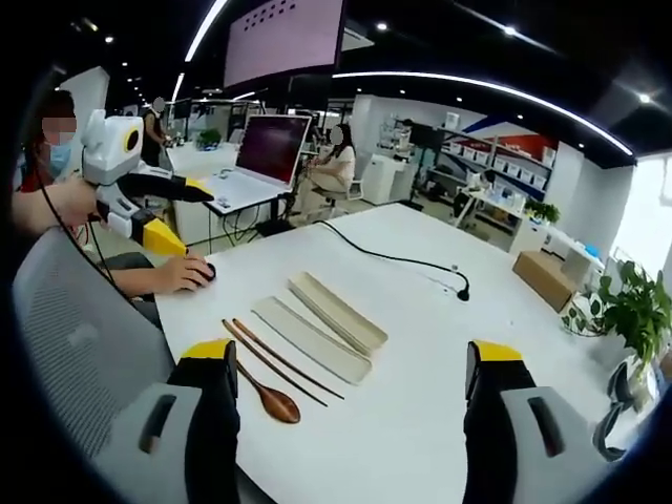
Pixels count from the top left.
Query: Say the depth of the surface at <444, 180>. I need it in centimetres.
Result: It's roughly 458 centimetres from the lens.
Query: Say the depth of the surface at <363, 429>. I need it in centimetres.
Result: It's roughly 22 centimetres from the lens.
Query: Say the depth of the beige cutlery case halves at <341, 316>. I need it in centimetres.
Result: It's roughly 38 centimetres from the lens.
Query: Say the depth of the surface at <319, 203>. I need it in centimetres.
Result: It's roughly 255 centimetres from the lens.
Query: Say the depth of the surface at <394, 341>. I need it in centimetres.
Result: It's roughly 37 centimetres from the lens.
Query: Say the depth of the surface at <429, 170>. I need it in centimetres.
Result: It's roughly 468 centimetres from the lens.
